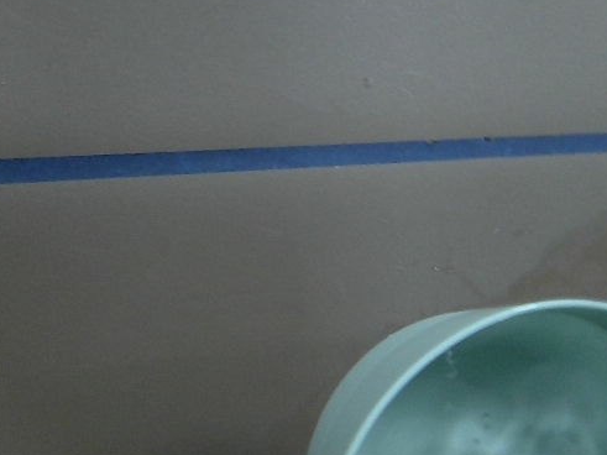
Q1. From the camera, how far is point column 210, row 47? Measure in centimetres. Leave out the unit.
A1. 24.4

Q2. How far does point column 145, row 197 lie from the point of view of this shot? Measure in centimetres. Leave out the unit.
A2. 23.7

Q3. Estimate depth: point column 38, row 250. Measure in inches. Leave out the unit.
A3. 8.9

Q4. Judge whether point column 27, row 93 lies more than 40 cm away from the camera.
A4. Nope.

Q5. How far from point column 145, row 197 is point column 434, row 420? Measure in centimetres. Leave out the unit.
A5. 14.3

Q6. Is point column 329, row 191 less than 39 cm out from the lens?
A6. Yep.

